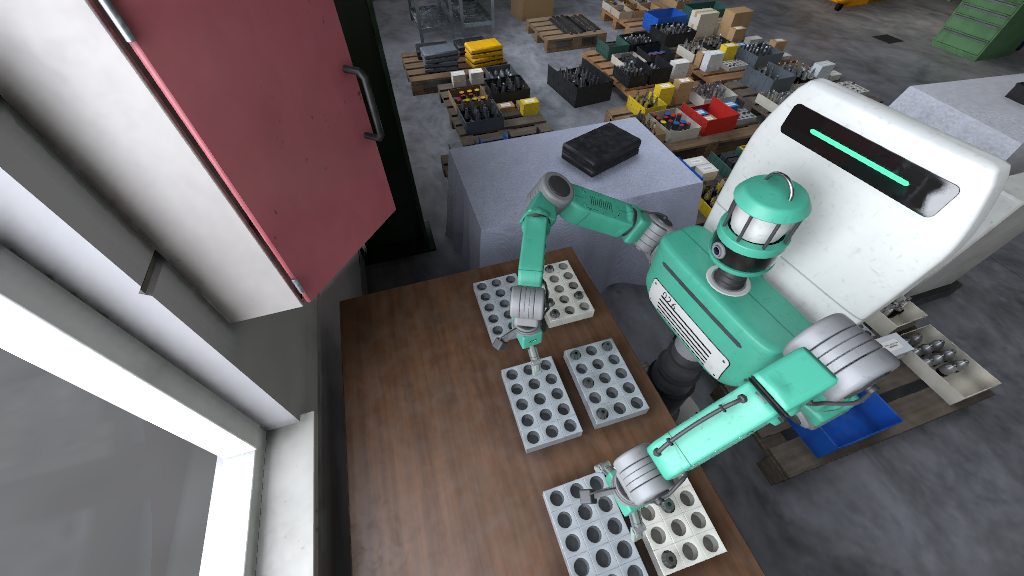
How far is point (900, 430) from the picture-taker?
5.680ft

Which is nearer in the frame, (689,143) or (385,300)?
(385,300)

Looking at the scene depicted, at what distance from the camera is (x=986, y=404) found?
1953mm

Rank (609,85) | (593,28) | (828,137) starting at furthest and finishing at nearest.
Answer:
(593,28) → (609,85) → (828,137)

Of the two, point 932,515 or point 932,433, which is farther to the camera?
point 932,433

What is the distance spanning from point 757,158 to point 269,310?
1.14 meters

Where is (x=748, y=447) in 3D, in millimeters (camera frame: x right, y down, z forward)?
(1115, 752, 1827)

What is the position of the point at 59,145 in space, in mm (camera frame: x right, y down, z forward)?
(-558, -176, 478)

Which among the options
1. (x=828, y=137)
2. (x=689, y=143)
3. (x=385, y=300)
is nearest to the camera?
(x=828, y=137)

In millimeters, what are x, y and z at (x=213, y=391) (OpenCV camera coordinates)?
(-611, 212, 793)

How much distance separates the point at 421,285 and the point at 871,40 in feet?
22.78

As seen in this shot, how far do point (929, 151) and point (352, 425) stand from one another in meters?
1.39

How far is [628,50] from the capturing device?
4349 millimetres

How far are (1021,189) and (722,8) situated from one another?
14.551ft

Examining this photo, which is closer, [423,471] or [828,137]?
[828,137]

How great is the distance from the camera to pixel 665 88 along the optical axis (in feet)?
11.48

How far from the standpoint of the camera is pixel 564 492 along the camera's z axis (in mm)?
953

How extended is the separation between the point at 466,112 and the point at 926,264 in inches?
127.34

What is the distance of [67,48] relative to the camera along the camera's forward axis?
0.42m

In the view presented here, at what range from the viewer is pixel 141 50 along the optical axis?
44.0 centimetres

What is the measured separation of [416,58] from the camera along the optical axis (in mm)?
4371

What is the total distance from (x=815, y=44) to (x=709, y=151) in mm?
3366

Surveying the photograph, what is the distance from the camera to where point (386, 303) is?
1.37 meters
